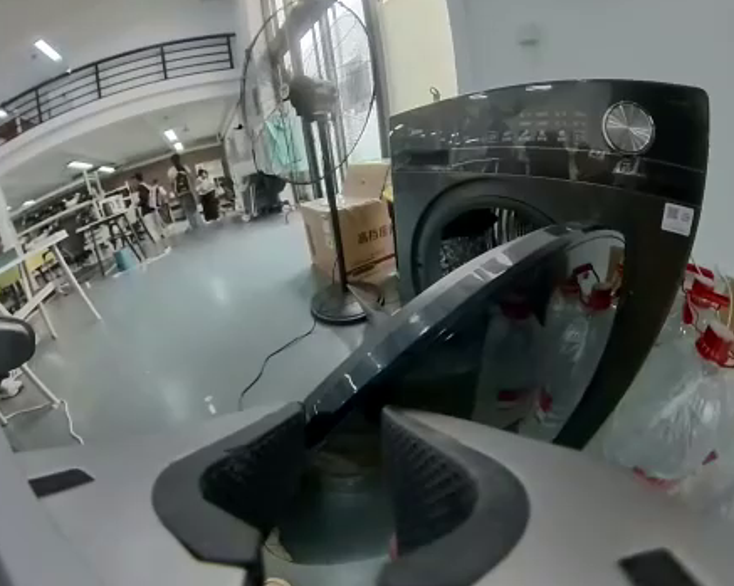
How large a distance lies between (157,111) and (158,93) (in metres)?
0.39

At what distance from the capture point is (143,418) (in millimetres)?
819

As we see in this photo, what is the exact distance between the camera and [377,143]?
2.13 metres

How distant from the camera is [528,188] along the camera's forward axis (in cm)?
35.0

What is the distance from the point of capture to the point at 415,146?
1.659 feet

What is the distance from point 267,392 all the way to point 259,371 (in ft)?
0.45

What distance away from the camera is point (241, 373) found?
106.1 centimetres

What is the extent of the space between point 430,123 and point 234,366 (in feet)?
4.02

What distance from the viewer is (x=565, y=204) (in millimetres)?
311

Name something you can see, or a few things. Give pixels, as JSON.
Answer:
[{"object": "door", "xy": [506, 319]}]

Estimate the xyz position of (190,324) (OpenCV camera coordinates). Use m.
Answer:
(-1.163, 0.225, 1.457)

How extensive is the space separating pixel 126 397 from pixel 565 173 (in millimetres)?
1747

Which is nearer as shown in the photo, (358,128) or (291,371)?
(291,371)

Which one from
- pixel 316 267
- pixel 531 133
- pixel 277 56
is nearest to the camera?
pixel 531 133

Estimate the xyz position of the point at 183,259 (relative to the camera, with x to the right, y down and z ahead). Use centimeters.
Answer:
(-233.4, -41.4, 275.9)

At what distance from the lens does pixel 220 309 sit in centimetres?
157.8

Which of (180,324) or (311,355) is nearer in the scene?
(311,355)

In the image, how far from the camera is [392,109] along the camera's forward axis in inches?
72.30
